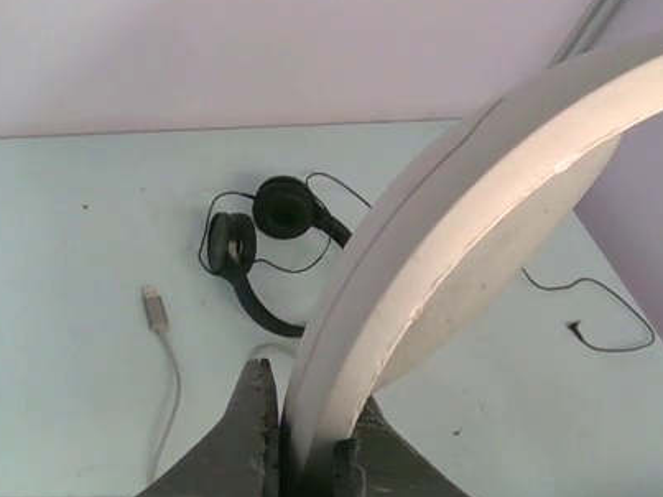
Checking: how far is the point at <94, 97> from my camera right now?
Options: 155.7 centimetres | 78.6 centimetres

78.6 centimetres

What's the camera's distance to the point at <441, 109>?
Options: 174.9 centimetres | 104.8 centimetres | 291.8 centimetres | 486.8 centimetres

104.8 centimetres

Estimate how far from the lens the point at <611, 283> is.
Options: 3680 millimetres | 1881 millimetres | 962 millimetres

962 millimetres

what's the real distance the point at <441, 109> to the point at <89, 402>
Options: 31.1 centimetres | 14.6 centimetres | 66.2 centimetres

66.2 centimetres

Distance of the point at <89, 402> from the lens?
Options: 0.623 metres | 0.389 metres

0.623 metres

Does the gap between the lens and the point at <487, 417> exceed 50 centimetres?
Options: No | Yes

Yes

